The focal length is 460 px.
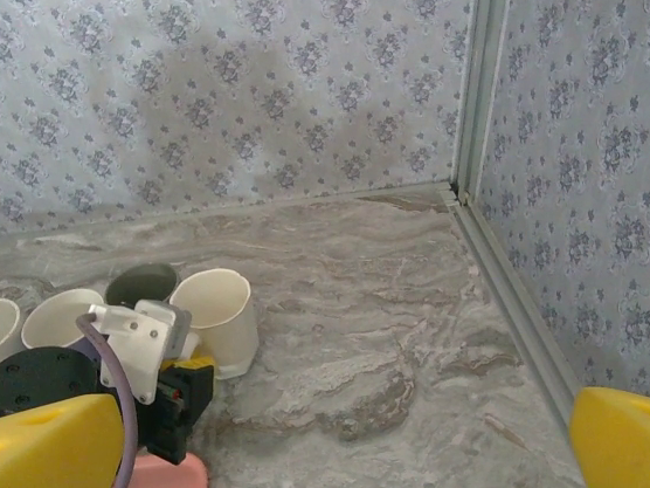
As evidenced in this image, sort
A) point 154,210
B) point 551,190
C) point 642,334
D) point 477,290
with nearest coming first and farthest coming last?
point 642,334 < point 551,190 < point 477,290 < point 154,210

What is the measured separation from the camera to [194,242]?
727mm

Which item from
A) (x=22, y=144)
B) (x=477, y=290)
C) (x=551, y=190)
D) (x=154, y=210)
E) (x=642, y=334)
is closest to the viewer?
(x=642, y=334)

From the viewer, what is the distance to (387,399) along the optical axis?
1.640 ft

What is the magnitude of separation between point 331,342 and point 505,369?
8.09 inches

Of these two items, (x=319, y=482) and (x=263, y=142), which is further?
(x=263, y=142)

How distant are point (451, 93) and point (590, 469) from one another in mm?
707

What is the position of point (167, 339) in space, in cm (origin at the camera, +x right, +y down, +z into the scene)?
(-12.4, 7.6, 36.5)

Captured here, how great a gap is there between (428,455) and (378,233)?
0.344 metres

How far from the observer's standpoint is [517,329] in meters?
0.553

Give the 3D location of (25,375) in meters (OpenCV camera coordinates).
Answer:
(-0.180, 0.079, 0.279)

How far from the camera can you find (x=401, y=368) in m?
0.527

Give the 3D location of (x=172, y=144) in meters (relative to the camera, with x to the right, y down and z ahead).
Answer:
(-0.240, -0.157, 0.727)

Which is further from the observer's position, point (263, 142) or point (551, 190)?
point (263, 142)

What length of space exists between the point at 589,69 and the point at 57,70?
67.2 centimetres

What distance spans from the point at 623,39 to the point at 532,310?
323mm

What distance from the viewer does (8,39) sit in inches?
23.97

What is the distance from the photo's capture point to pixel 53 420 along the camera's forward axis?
0.080m

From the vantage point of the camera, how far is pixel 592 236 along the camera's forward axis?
0.484 m

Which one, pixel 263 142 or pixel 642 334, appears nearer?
pixel 642 334

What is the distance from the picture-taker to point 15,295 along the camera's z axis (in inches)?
26.37

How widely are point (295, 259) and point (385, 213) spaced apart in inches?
6.73

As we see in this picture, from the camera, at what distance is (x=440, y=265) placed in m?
0.645
